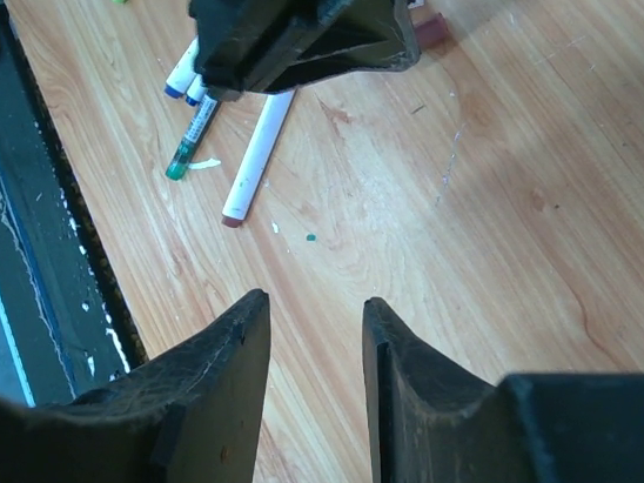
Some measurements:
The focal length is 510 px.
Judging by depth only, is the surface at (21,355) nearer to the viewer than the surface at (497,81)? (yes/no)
no
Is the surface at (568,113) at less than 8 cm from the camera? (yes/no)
no
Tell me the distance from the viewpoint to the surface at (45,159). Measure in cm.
41
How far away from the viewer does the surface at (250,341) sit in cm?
12
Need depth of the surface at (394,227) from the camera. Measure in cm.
25
